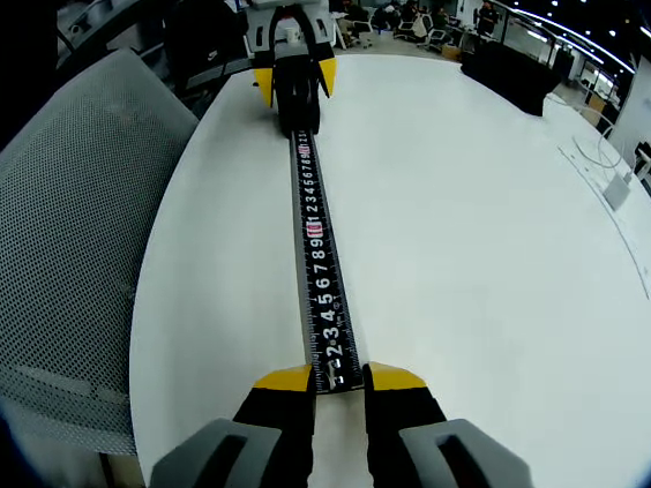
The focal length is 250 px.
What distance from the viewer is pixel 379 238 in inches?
6.77

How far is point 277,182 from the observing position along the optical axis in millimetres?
212

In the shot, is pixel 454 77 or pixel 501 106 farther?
pixel 454 77

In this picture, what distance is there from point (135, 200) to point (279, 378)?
26.2cm

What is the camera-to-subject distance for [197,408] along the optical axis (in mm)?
112

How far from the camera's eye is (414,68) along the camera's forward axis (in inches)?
16.41

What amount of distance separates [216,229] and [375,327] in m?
0.144

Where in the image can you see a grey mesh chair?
[57, 233]

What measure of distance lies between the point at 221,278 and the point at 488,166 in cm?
27.9

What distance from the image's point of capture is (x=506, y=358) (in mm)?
114

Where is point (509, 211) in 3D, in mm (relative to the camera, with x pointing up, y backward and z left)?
(31, -179, -169)

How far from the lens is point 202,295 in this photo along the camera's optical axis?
0.156 m

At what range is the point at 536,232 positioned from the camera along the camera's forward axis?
0.539 feet

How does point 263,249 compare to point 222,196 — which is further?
point 222,196

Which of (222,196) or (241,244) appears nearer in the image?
(241,244)

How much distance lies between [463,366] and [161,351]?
200 millimetres

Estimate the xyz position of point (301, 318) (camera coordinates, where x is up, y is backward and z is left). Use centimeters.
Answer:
(-4.5, -14.3, 1.4)

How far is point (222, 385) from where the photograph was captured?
121mm
